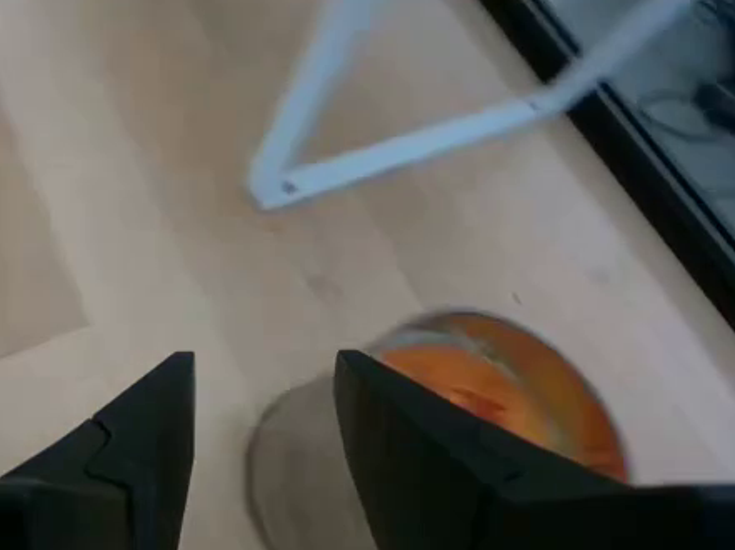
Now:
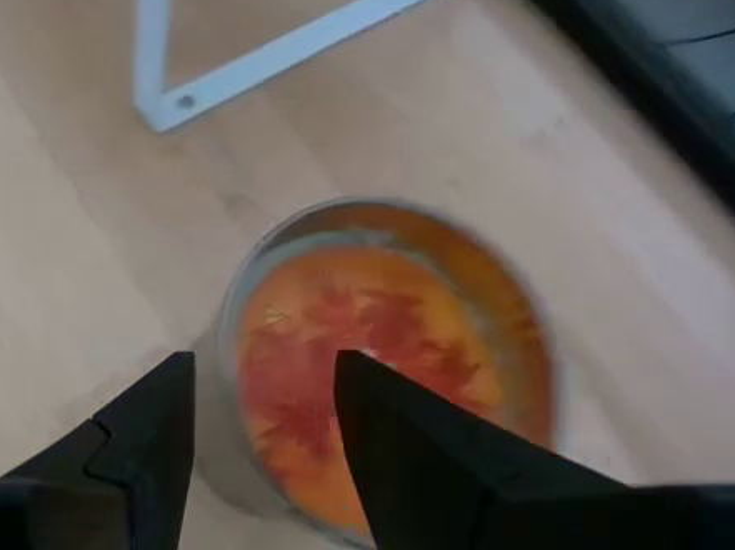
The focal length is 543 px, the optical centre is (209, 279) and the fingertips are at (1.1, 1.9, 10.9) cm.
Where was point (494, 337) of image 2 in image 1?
[569, 451]
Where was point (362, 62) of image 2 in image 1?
[444, 177]
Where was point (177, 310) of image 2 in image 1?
[259, 374]
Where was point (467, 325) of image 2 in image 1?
[546, 437]
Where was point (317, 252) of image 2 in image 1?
[419, 348]
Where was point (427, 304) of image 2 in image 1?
[511, 411]
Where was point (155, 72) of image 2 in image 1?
[283, 152]
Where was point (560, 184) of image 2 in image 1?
[614, 317]
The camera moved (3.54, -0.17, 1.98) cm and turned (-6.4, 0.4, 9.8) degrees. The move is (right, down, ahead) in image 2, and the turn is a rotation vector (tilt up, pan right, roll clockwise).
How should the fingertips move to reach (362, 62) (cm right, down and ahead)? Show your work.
In image 1: (444, 177)
Lens distortion: small
Corrected for the turn = (444, 177) rotated by (6.4, -0.4, -9.8) degrees = (420, 73)
Shift in x = 420 − 362 = 58 px
Pixels from centre = 420 − 209 = 211 px
Depth = (focal length × move right − pixels from centre × move ahead) ÷ shift = (543 × 3.54 − 211 × 1.98) ÷ 58 = (1922.22 − 417.78) ÷ 58 = 1504.44 ÷ 58 = 25.9 cm
Right of the camera = (x − centre x) × depth ÷ focal length = (362 − 209) × 25.9 ÷ 543 = 7.3 cm
Down from the camera = (y − centre y) × depth ÷ focal length = (62 − 279) × 25.9 ÷ 543 = -10.4 cm
Offset = (right, down, depth) − fingertips = (7.3, -10.4, 25.9) − (1.1, 1.9, 10.9) = (6.2, -12.3, 15.0) cm
Would closing now pinch that exact spot? no
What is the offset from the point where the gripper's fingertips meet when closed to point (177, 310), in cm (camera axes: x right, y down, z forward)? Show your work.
In image 1: (259, 374)
Lens distortion: small
Corrected for the turn = (259, 374) rotated by (6.4, -0.4, -9.8) degrees = (265, 303)
Shift in x = 265 − 177 = 88 px
Pixels from centre = 265 − 209 = 56 px
Depth = (focal length × move right − pixels from centre × move ahead) ÷ shift = (543 × 3.54 − 56 × 1.98) ÷ 88 = (1922.22 − 110.88) ÷ 88 = 1811.34 ÷ 88 = 20.6 cm
Right of the camera = (x − centre x) × depth ÷ focal length = (177 − 209) × 20.6 ÷ 543 = -1.2 cm
Down from the camera = (y − centre y) × depth ÷ focal length = (310 − 279) × 20.6 ÷ 543 = 1.2 cm
Offset = (right, down, depth) − fingertips = (-1.2, 1.2, 20.6) − (1.1, 1.9, 10.9) = (-2.3, -0.7, 9.7) cm
Would closing now pinch that exact spot? no
